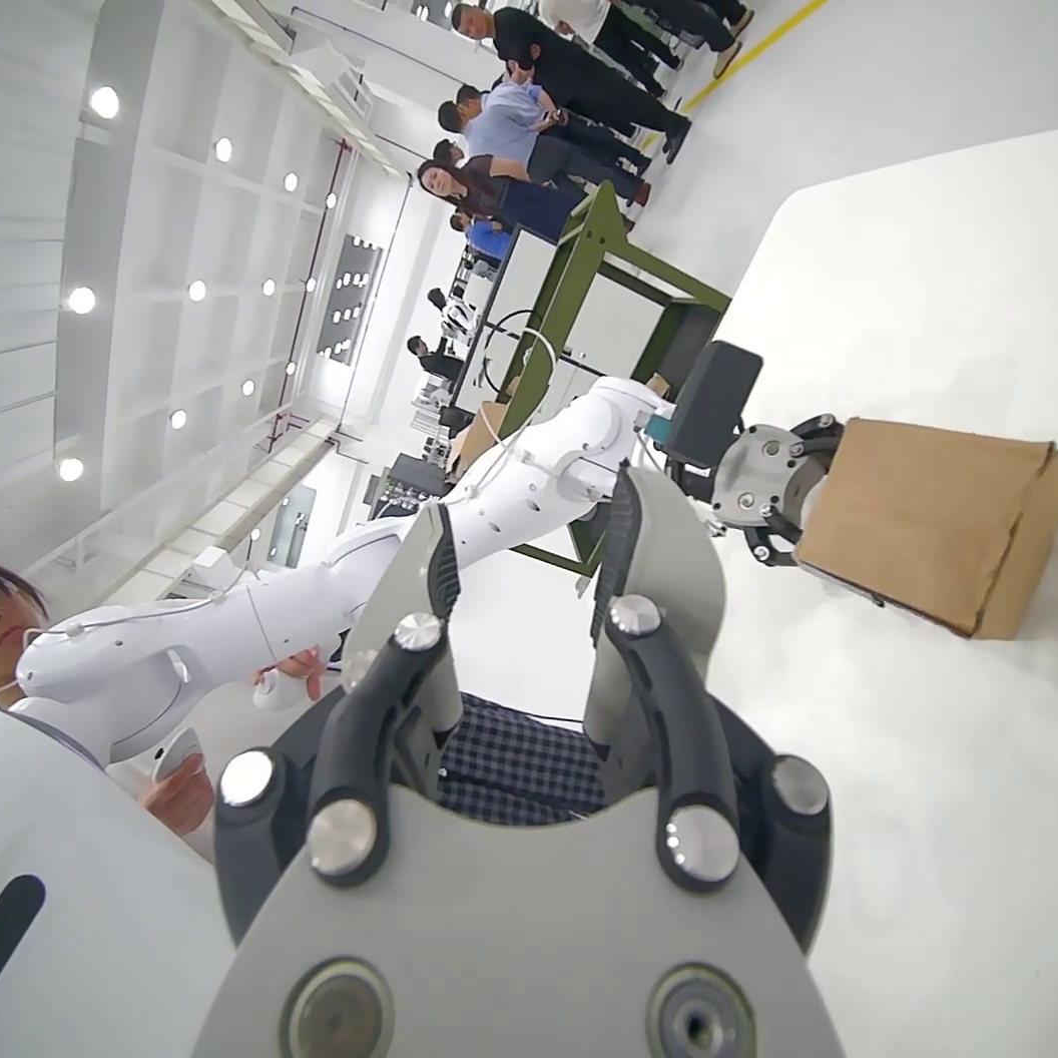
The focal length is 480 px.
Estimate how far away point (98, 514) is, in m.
4.229
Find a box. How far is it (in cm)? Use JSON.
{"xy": [942, 523], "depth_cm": 20.0}
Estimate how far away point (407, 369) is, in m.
5.924
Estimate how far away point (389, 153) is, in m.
5.339
